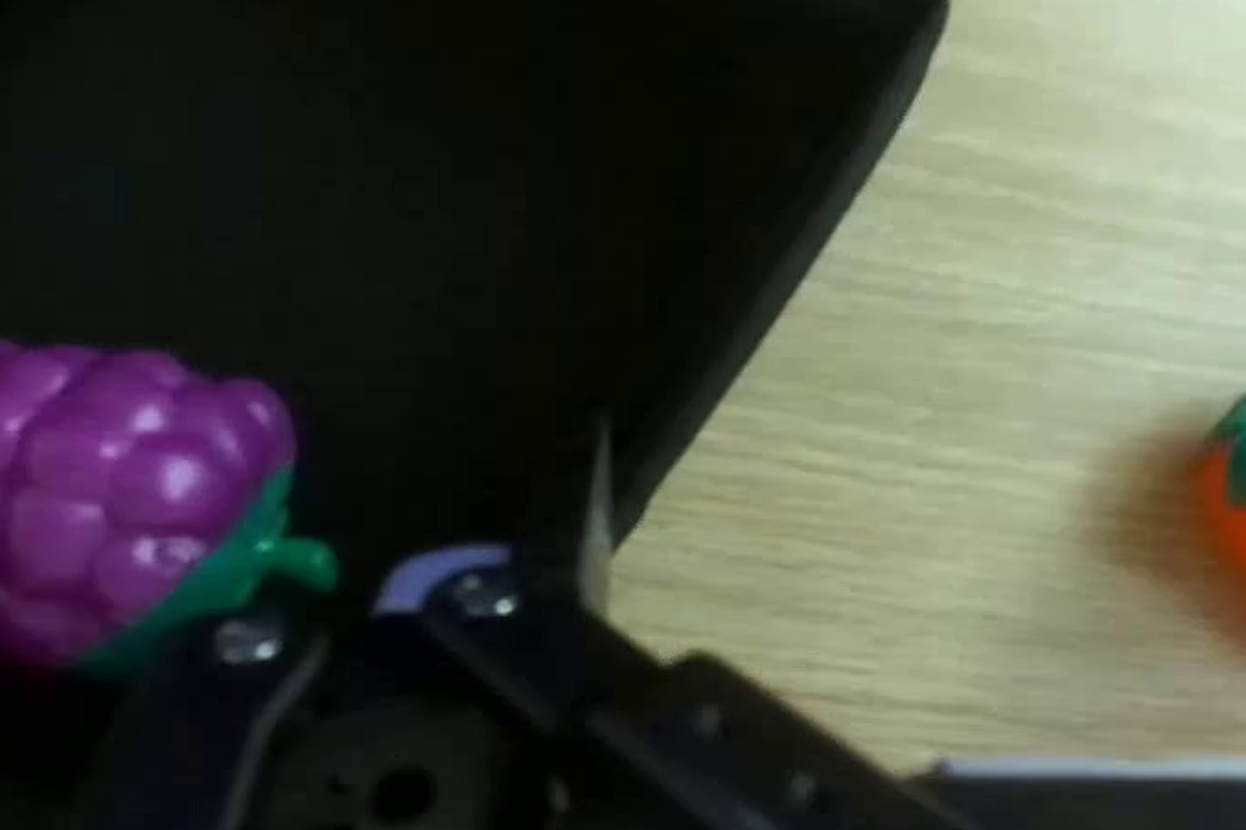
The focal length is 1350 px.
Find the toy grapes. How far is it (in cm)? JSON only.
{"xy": [24, 490], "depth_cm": 17.7}
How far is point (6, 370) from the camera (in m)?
0.185
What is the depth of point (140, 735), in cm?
9.6
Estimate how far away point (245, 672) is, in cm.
10.2
